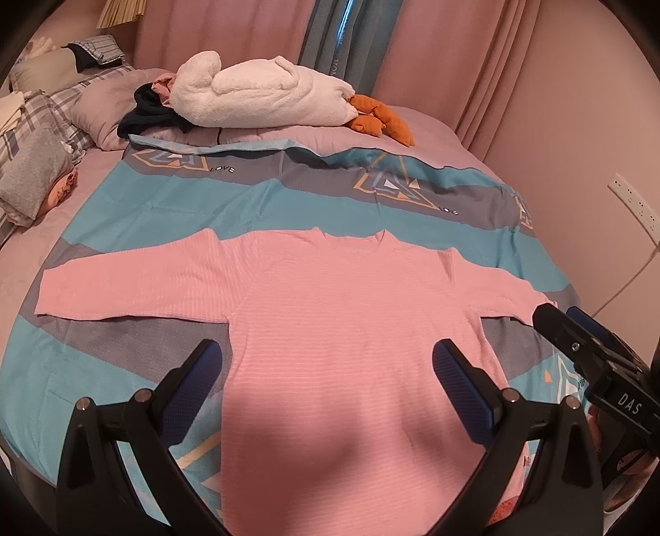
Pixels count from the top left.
Tell me which of the white plush toy at 264,90 and the surface at 318,313 is more distant from the lens.
the white plush toy at 264,90

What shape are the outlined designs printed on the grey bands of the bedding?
Roughly triangular

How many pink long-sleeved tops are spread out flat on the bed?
One

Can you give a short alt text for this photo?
Gripper above a pink top laid out on a bed

need distance the white plush toy at 264,90 to the surface at 240,276
(in inches)
approximately 18.2 inches

Checking: how far is the surface at 461,442 from my camera right now, in inches?
approximately 8.7 inches

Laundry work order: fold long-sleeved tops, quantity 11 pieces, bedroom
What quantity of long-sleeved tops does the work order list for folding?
The work order lists 11 pieces.

